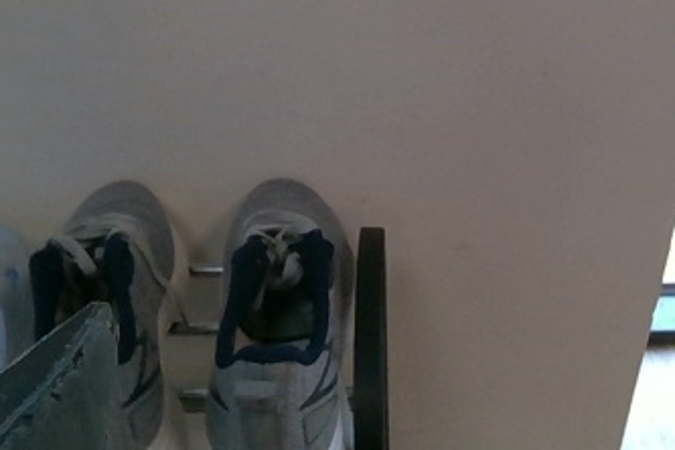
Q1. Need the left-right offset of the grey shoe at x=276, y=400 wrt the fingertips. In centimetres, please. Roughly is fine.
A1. 7 left

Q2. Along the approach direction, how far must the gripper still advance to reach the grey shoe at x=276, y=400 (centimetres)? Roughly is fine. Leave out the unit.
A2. 25

